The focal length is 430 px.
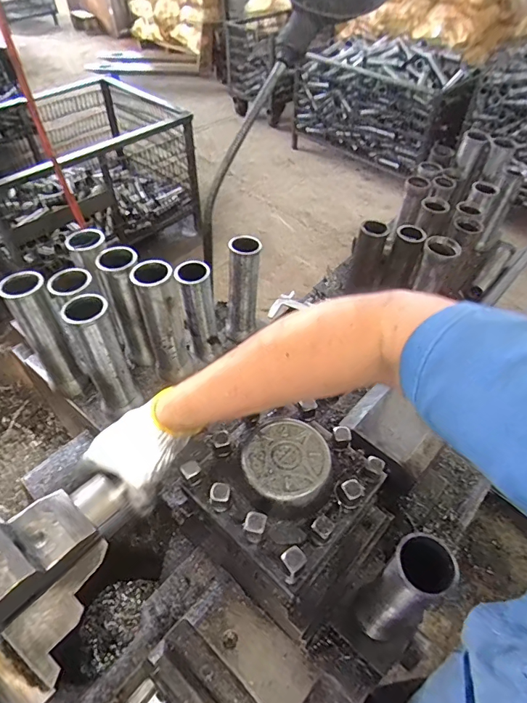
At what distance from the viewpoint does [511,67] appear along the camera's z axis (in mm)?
1799

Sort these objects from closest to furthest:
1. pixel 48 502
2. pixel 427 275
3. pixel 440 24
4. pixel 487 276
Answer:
pixel 48 502 < pixel 427 275 < pixel 487 276 < pixel 440 24

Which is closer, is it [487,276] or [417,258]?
[417,258]

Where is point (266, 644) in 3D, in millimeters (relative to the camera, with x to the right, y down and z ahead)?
(4, 328, 481)

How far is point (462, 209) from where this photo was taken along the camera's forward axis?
2.619ft

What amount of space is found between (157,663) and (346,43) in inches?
108.50

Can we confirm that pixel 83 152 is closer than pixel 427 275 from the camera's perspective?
No

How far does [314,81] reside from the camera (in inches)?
98.11

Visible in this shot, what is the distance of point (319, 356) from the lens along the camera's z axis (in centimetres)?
34.0

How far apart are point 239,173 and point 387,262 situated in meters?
1.993

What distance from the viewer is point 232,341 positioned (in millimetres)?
781

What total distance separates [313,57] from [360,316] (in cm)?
260.0

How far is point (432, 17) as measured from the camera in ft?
7.377

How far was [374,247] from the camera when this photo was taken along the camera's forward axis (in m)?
0.821

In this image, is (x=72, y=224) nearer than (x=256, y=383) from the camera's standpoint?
No

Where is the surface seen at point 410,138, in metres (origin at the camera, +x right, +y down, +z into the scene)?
(0.772, -1.119, 2.257)

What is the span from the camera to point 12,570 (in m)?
0.359

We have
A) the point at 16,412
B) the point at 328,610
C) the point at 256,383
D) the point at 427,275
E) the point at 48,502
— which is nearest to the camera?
the point at 256,383

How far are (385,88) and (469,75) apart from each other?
16.89 inches

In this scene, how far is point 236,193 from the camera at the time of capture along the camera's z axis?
2485 millimetres

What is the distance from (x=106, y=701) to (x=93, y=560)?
19.1 centimetres

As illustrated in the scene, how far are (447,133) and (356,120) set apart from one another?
2.345ft

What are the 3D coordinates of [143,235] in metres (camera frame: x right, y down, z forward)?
(-0.612, -0.590, 2.188)
